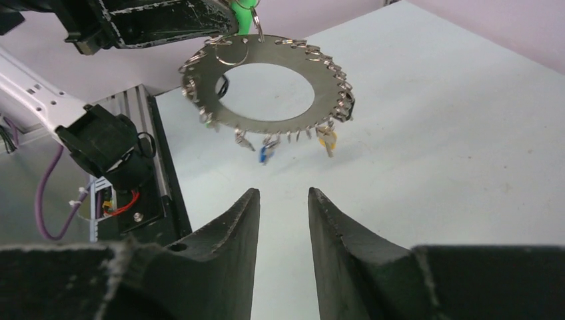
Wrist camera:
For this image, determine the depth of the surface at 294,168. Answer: 478 millimeters
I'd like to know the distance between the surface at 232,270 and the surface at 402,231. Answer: 363 millimeters
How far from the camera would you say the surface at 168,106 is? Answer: 640 millimeters
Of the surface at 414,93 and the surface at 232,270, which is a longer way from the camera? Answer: the surface at 414,93
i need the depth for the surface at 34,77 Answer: 382 millimeters
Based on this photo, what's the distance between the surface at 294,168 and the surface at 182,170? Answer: 202 millimeters
